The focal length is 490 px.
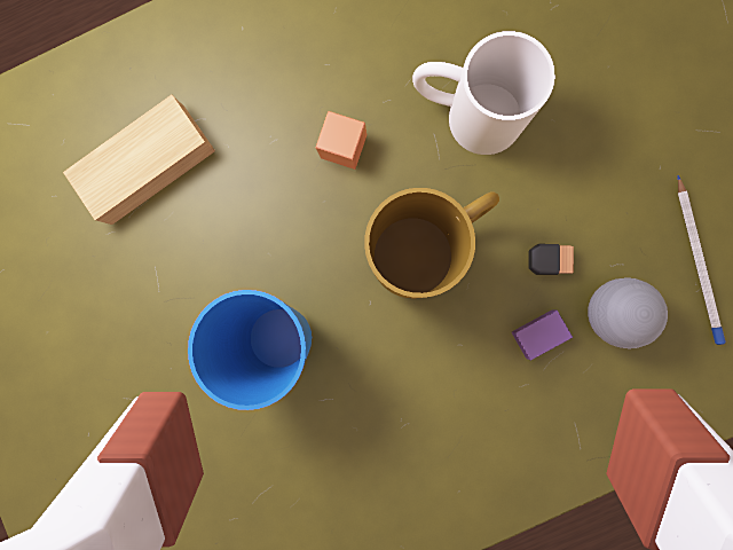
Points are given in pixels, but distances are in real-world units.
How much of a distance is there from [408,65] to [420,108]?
0.041 m

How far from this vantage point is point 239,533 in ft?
1.409

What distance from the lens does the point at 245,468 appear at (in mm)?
432

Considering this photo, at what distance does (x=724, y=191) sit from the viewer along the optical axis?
424mm

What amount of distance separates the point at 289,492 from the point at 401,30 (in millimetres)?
425

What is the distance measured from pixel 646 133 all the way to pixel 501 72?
14.2cm

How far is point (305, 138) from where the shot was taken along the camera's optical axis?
1.460 ft

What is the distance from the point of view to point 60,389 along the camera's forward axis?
0.444 metres

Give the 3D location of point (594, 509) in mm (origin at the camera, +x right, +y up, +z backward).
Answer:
(516, -529, -1108)

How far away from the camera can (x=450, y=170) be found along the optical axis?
437 mm

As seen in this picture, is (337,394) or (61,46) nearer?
(337,394)

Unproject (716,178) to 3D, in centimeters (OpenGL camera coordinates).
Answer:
(30.4, 8.4, -42.5)

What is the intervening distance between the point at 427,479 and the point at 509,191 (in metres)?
0.261

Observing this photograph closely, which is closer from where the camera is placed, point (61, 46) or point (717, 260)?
point (717, 260)

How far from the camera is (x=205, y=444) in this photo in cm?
43.5

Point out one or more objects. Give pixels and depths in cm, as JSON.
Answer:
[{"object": "plug", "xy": [551, 259], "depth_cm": 41.3}, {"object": "cup", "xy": [247, 348], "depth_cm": 42.4}, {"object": "ball", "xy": [628, 313], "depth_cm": 37.0}, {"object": "block", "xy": [542, 335], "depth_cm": 41.2}, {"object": "mug", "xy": [423, 241], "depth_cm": 43.1}]

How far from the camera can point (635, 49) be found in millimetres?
435
